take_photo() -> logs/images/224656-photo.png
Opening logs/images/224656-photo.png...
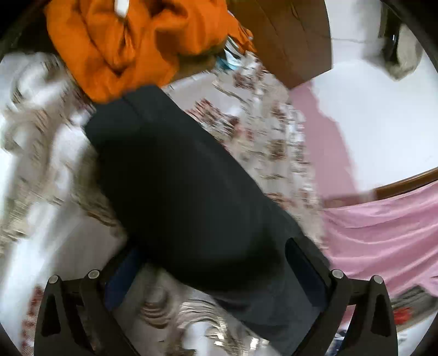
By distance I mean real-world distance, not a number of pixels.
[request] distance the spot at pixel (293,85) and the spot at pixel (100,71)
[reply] 120.3 centimeters.
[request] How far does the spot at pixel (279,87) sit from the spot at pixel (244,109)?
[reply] 63.7 centimeters.
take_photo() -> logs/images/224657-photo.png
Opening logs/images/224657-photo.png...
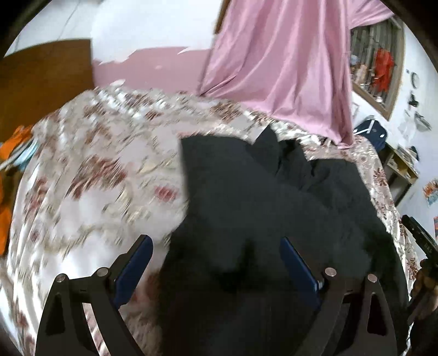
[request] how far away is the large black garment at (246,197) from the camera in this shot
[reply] 24.4 centimeters.
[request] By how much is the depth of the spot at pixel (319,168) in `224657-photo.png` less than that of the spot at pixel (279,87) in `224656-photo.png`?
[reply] 31.1 centimeters.
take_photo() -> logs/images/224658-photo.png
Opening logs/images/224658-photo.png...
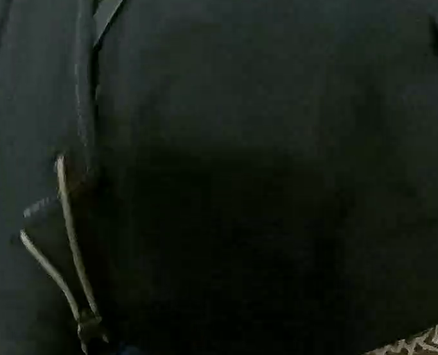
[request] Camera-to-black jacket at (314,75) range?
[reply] 13.1 centimeters.
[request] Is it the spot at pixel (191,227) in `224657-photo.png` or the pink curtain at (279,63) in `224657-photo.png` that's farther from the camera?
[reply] The pink curtain at (279,63) in `224657-photo.png`.
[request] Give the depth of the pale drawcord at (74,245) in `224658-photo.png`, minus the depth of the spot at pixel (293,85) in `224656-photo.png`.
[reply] -77.1 centimeters.
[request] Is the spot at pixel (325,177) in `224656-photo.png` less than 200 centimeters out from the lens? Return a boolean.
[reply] True
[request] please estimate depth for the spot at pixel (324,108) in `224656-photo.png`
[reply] 88.0 centimeters.
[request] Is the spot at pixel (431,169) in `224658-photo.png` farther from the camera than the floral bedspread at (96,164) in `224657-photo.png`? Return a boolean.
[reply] False
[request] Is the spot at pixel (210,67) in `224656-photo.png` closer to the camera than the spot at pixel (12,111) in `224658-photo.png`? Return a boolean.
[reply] False
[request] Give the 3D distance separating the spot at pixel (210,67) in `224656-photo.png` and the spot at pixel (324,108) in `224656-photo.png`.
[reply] 101.6 centimeters.
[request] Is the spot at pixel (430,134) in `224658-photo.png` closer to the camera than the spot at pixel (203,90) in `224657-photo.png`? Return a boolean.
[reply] True
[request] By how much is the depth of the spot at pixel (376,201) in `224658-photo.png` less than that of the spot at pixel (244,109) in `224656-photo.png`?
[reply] 17.3 centimeters.
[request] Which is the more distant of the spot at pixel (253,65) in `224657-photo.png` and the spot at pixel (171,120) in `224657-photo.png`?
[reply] The spot at pixel (253,65) in `224657-photo.png`.
